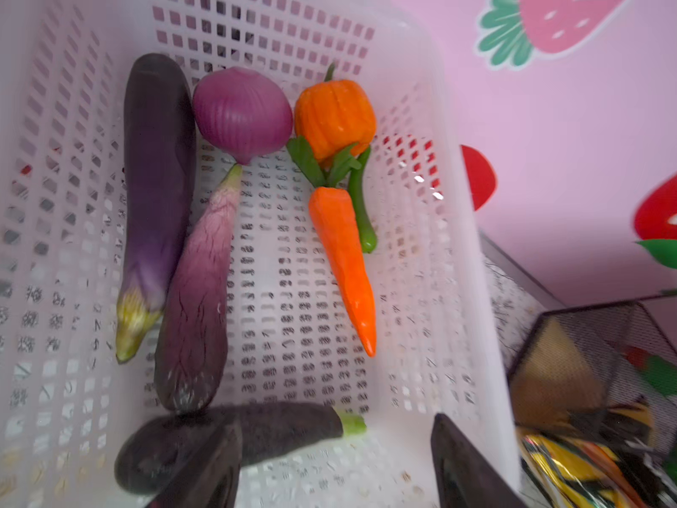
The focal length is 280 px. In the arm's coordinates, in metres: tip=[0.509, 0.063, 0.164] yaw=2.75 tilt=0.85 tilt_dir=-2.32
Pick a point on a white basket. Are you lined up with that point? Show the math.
White basket: at (427, 220)
Where the gripper would land if lowered vertically: (268, 394)
Error right in the picture ≈ 0.103 m
Error up in the picture ≈ 0.119 m
Picture right, in the arm's axes = (cos(yaw), sin(yaw)) = (cos(2.75), sin(2.75)) = (-0.924, 0.382)
Picture up, in the arm's axes = (-sin(yaw), cos(yaw)) = (-0.382, -0.924)
Move = error right * picture right + error up * picture up = 0.103 * (-0.924, 0.382) + 0.119 * (-0.382, -0.924) = (-0.141, -0.071) m
Target = tip + move = (0.509, 0.063) + (-0.141, -0.071) = (0.368, -0.008) m
Length of the move = sqrt((-0.141)^2 + (-0.071)^2) = 0.158 m
Lined up (within 0.02 m)? 0.158 >= 0.02, so no
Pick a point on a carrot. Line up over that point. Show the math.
Carrot: at (346, 263)
Where the gripper would land if lowered vertically: (268, 394)
Error right in the picture ≈ 0.053 m
Error up in the picture ≈ 0.094 m
Picture right, in the arm's axes = (cos(yaw), sin(yaw)) = (cos(2.75), sin(2.75)) = (-0.924, 0.382)
Picture up, in the arm's axes = (-sin(yaw), cos(yaw)) = (-0.382, -0.924)
Move = error right * picture right + error up * picture up = 0.053 * (-0.924, 0.382) + 0.094 * (-0.382, -0.924) = (-0.085, -0.067) m
Target = tip + move = (0.509, 0.063) + (-0.085, -0.067) = (0.424, -0.004) m
Length of the move = sqrt((-0.085)^2 + (-0.067)^2) = 0.108 m
Lined up already (within 0.02 m)? 0.108 >= 0.02, so no
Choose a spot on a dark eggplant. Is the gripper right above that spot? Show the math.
Dark eggplant: at (278, 426)
Where the gripper would land if lowered vertically: (268, 394)
Error right in the picture ≈ 0.003 m
Error up in the picture ≈ -0.016 m
Picture right, in the arm's axes = (cos(yaw), sin(yaw)) = (cos(2.75), sin(2.75)) = (-0.924, 0.382)
Picture up, in the arm's axes = (-sin(yaw), cos(yaw)) = (-0.382, -0.924)
Move = error right * picture right + error up * picture up = 0.003 * (-0.924, 0.382) + (-0.016) * (-0.382, -0.924) = (0.003, 0.016) m
Target = tip + move = (0.509, 0.063) + (0.003, 0.016) = (0.512, 0.079) m
Length of the move = sqrt(0.003^2 + 0.016^2) = 0.016 m
Lined up (within 0.02 m)? 0.016 < 0.02, so yes
